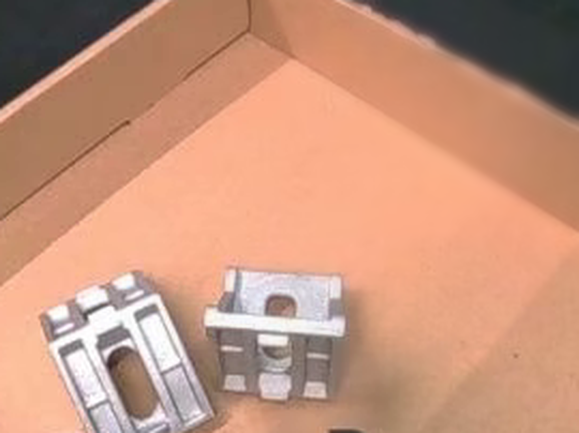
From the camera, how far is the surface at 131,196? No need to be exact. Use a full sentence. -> The depth of the surface at 131,196 is 29 cm.
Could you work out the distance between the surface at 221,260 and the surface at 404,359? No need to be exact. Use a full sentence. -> distance from the surface at 221,260 to the surface at 404,359 is roughly 6 cm
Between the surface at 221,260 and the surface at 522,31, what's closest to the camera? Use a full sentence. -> Of the surface at 221,260 and the surface at 522,31, the camera is closer to the surface at 221,260.
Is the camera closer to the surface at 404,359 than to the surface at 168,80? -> yes
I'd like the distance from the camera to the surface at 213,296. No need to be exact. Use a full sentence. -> The camera is separated from the surface at 213,296 by 27 cm.
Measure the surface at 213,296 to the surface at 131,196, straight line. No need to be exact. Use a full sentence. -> From the surface at 213,296 to the surface at 131,196 it is 5 cm.
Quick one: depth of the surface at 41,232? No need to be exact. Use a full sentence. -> The surface at 41,232 is at a depth of 28 cm.
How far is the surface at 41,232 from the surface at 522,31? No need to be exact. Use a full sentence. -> The surface at 41,232 and the surface at 522,31 sit about 20 cm from each other.
